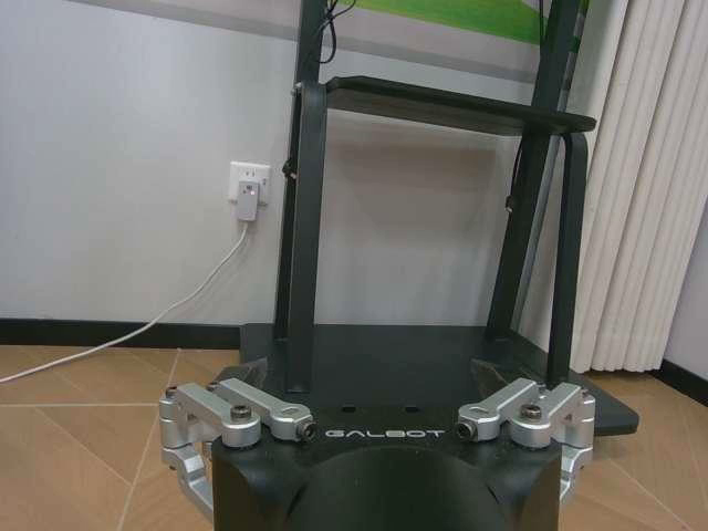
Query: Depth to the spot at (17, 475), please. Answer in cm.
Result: 59.5 centimeters.
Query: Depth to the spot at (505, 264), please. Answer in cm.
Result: 102.8 centimeters.
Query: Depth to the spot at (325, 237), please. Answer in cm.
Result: 102.2 centimeters.
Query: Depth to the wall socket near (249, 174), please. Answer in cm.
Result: 94.1 centimeters.
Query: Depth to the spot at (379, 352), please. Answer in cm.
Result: 91.4 centimeters.
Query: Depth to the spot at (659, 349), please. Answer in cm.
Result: 113.3 centimeters.
